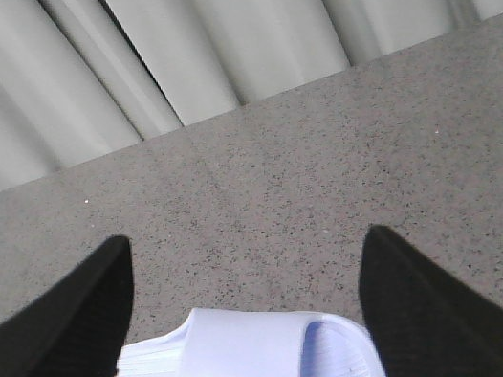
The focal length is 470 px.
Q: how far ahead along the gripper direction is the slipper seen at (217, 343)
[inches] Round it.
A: around 5 in
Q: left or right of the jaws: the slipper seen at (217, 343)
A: left
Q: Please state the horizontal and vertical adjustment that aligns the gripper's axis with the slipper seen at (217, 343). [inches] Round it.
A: left 1 in; down 6 in
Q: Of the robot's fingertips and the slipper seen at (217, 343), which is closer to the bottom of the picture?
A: the slipper seen at (217, 343)
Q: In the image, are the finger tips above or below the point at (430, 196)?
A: below
